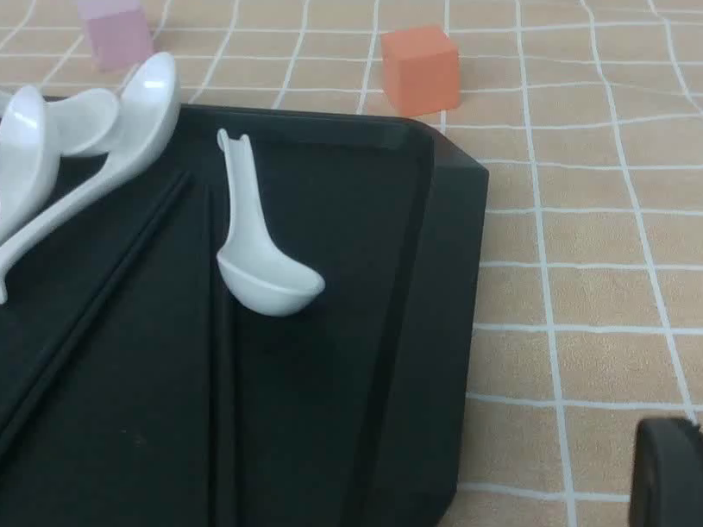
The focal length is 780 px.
the surface at (637,256) → the surface at (394,279) length: 12 centimetres.
the surface at (657,97) camera distance: 47 centimetres.
the surface at (394,279) or the surface at (277,153) in front: The surface at (394,279).
viewer distance to the surface at (491,32): 57 centimetres.
estimated depth of the surface at (341,51): 57 centimetres.
viewer distance to the surface at (637,256): 36 centimetres.
